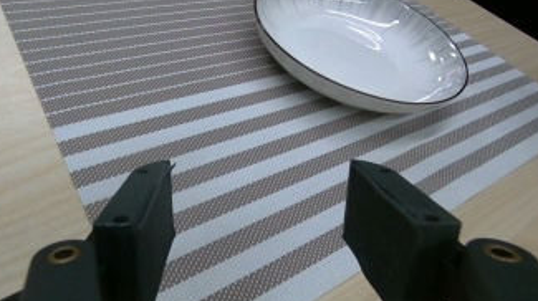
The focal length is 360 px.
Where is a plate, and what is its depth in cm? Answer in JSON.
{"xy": [368, 52], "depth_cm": 33.5}
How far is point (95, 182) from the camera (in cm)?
19.0
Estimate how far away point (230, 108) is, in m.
0.25
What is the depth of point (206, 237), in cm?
18.3
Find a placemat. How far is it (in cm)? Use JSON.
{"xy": [164, 86], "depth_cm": 24.9}
